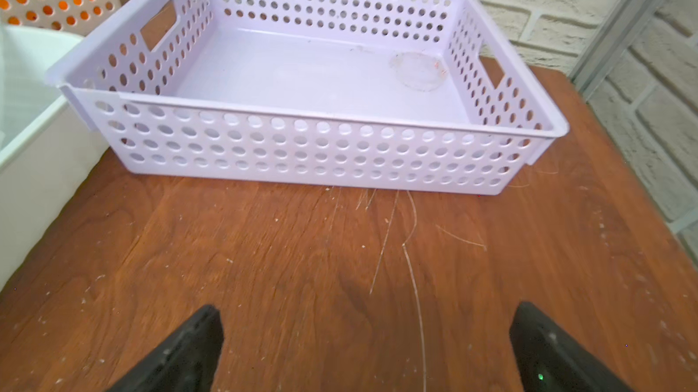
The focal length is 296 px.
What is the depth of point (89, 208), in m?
0.200
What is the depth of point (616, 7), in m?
0.364
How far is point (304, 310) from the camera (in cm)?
18.0
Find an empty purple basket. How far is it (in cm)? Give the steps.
Position in the image: (316, 159)
Opposite edges: (64, 56), (541, 85)
Size in pixels = √((541 - 64)² + (85 - 56)²) = 478 px
Real size ≈ 32.7 cm
Distance = focal length × real size / size in pixels = 296 × 32.7 / 478 = 20.2 cm
